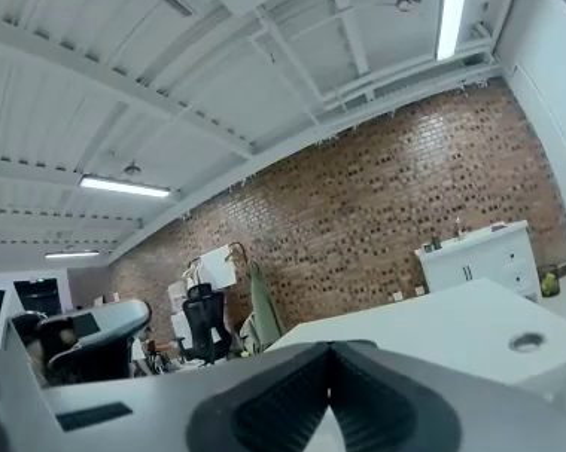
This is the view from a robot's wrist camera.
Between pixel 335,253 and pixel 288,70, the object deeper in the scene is pixel 335,253.
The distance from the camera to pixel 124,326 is 0.18 m.
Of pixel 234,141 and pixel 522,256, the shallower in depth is pixel 522,256.
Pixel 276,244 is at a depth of 2.91 m.
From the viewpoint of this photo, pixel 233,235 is 3.27 m away.
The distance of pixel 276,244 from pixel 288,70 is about 2.00 m.
